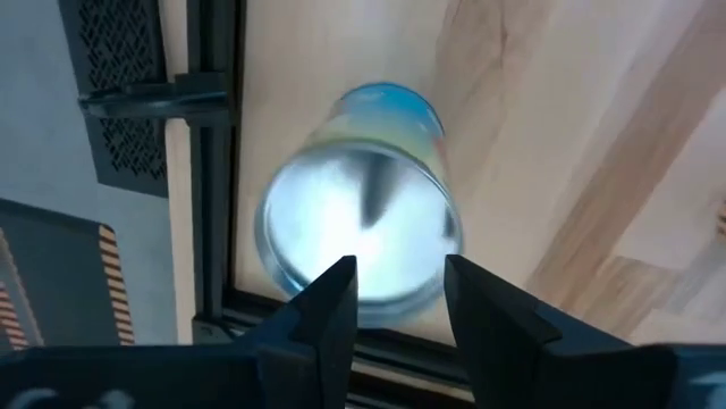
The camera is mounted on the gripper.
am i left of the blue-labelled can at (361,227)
no
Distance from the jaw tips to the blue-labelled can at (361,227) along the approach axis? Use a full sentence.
The blue-labelled can at (361,227) lies ahead of the gripper tips, along the gripper axis, by 1.9 cm.
